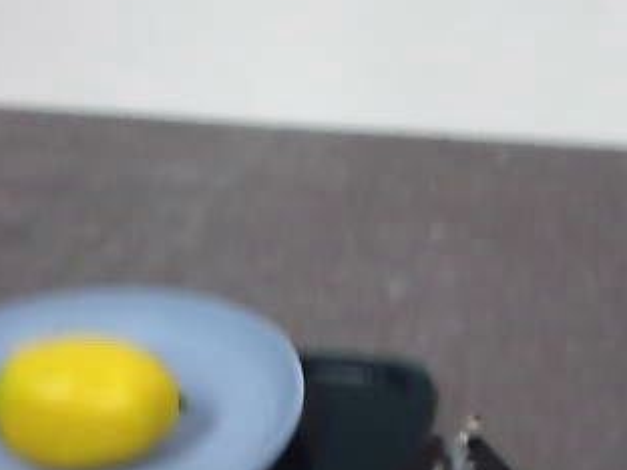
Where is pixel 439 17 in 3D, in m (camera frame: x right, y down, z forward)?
(0.103, -0.178, 0.745)

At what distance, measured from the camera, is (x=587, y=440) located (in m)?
0.42

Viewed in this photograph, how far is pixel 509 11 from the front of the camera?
729 mm

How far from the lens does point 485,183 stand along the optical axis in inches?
27.11

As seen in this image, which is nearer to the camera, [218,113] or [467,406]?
[467,406]

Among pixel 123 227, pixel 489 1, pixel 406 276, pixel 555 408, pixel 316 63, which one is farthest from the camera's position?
pixel 316 63

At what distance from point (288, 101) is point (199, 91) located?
7.8 centimetres

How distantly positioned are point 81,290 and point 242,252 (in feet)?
0.33

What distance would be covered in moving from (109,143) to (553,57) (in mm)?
368

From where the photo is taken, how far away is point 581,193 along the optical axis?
664 mm

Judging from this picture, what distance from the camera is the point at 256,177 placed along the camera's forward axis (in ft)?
2.32

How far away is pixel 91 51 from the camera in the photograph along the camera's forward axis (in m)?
0.83

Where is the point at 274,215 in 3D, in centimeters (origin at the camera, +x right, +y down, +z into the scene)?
(-2.7, -1.3, 64.7)

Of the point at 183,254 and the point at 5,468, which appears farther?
the point at 183,254

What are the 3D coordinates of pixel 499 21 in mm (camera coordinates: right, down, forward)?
(151, -175, 734)

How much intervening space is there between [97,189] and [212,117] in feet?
0.55

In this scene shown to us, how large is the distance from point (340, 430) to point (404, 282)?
14.8cm

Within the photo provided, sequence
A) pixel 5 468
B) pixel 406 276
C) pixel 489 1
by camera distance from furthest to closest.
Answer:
pixel 489 1, pixel 406 276, pixel 5 468

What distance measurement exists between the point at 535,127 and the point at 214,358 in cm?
41.4

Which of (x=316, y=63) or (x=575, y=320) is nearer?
(x=575, y=320)

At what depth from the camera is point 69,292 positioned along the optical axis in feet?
1.84

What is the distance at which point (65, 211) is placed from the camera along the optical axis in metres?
0.66

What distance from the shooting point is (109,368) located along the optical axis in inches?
15.46
